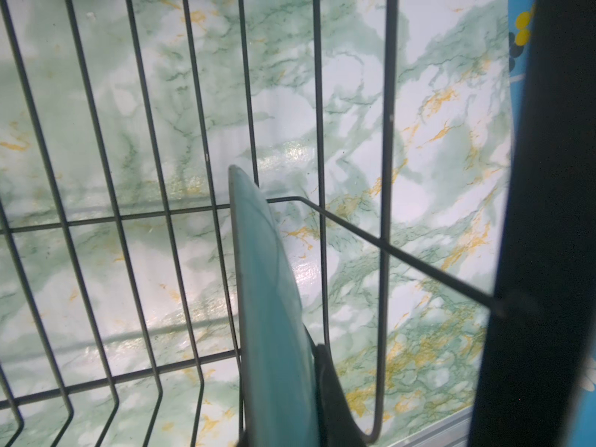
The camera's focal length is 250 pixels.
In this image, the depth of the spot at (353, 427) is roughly 6 centimeters.
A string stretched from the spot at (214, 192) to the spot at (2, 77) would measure 12 centimeters.
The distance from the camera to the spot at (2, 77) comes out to 12 centimeters.
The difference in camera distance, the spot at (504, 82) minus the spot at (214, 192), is 4 centimeters.
